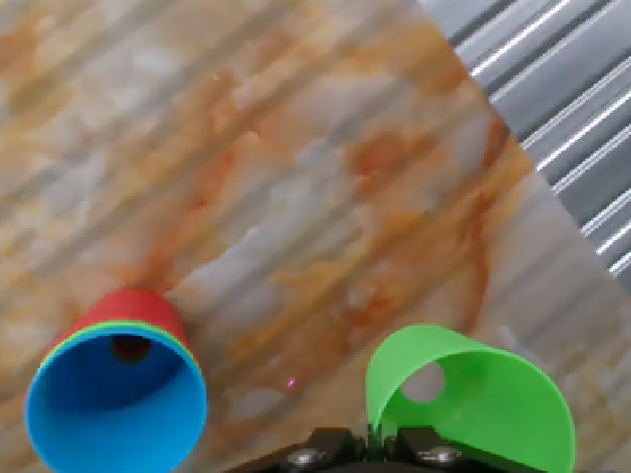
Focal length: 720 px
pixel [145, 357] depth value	44 cm
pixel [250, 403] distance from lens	46 cm
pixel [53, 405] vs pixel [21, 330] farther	Pixel [21, 330]
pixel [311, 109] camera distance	43 cm
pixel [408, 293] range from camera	47 cm
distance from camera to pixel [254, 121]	43 cm
